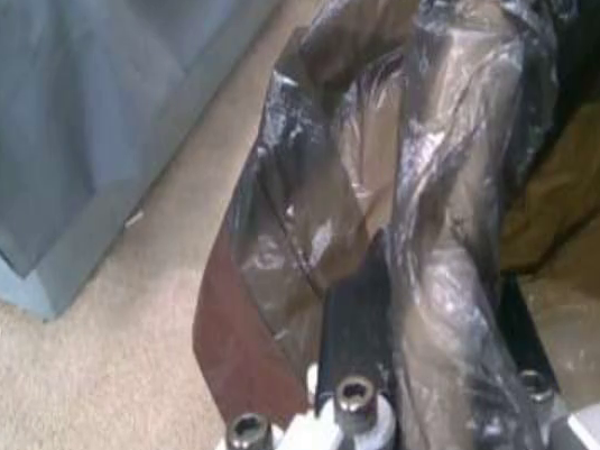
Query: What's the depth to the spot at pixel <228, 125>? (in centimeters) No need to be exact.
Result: roughly 74 cm
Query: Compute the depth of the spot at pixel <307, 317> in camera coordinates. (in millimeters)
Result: roughly 155 mm
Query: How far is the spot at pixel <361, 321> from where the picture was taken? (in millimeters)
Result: roughly 114 mm
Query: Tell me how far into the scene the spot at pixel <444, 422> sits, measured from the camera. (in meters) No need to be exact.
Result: roughly 0.09 m
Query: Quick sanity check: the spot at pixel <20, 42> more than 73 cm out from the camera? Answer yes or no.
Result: no
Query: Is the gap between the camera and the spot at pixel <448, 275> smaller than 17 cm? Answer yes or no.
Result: yes
